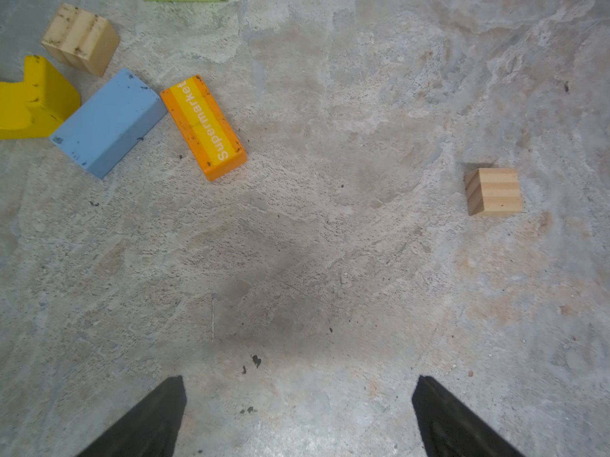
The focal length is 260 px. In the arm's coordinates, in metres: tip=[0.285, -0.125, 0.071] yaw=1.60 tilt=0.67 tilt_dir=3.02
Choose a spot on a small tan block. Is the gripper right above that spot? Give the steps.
Small tan block: pixel (79, 40)
Going straight down, the gripper lands at: (284, 353)
Error right in the picture ≈ -0.131 m
Error up in the picture ≈ 0.181 m
Picture right, in the arm's axes = (cos(yaw), sin(yaw)) = (cos(1.60), sin(1.60)) = (-0.029, 1.000)
Picture up, in the arm's axes = (-sin(yaw), cos(yaw)) = (-1.000, -0.029)
Move = error right · picture right + error up · picture up = -0.131 · (-0.029, 1.000) + 0.181 · (-1.000, -0.029) = (-0.177, -0.136) m
Goal = tip + move = (0.285, -0.125) + (-0.177, -0.136) = (0.108, -0.261) m
Distance to move = √((-0.177)² + (-0.136)²) = 0.223 m
Lined up (within 0.02 m)? 0.223 ≥ 0.02, so no
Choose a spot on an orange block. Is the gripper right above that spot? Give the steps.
Orange block: pixel (217, 148)
Going straight down, the gripper lands at: (284, 353)
Error right in the picture ≈ -0.045 m
Error up in the picture ≈ 0.117 m
Picture right, in the arm's axes = (cos(yaw), sin(yaw)) = (cos(1.60), sin(1.60)) = (-0.029, 1.000)
Picture up, in the arm's axes = (-sin(yaw), cos(yaw)) = (-1.000, -0.029)
Move = error right · picture right + error up · picture up = -0.045 · (-0.029, 1.000) + 0.117 · (-1.000, -0.029) = (-0.116, -0.048) m
Goal = tip + move = (0.285, -0.125) + (-0.116, -0.048) = (0.169, -0.173) m
Distance to move = √((-0.116)² + (-0.048)²) = 0.126 m
Lined up (within 0.02 m)? 0.126 ≥ 0.02, so no
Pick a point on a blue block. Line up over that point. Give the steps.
Blue block: pixel (112, 121)
Going straight down, the gripper lands at: (284, 353)
Error right in the picture ≈ -0.106 m
Error up in the picture ≈ 0.130 m
Picture right, in the arm's axes = (cos(yaw), sin(yaw)) = (cos(1.60), sin(1.60)) = (-0.029, 1.000)
Picture up, in the arm's axes = (-sin(yaw), cos(yaw)) = (-1.000, -0.029)
Move = error right · picture right + error up · picture up = -0.106 · (-0.029, 1.000) + 0.130 · (-1.000, -0.029) = (-0.127, -0.110) m
Goal = tip + move = (0.285, -0.125) + (-0.127, -0.110) = (0.158, -0.235) m
Distance to move = √((-0.127)² + (-0.110)²) = 0.168 m
Lined up before moving (within 0.02 m)? 0.168 ≥ 0.02, so no
